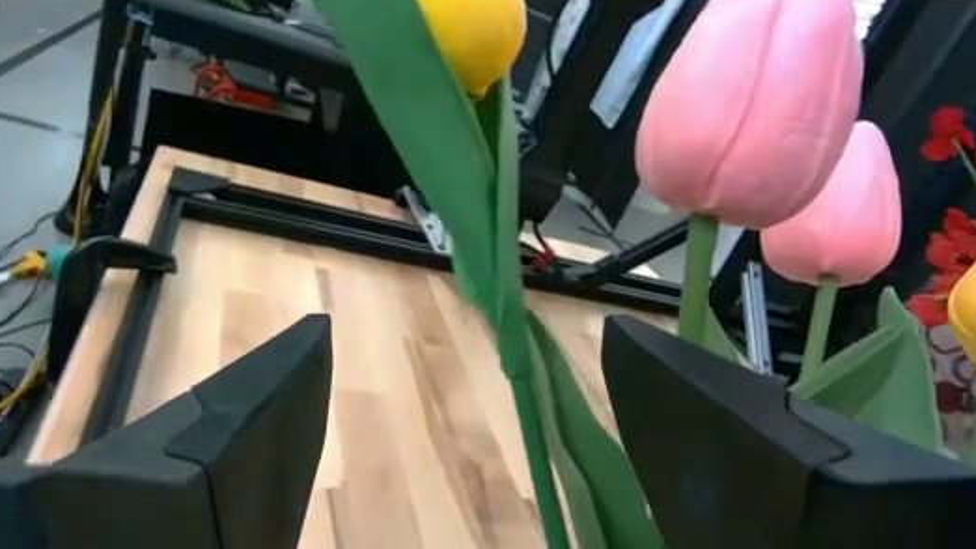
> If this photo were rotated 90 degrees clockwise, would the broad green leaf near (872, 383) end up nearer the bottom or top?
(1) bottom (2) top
(1)
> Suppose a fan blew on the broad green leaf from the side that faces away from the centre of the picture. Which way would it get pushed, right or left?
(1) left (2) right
(1)
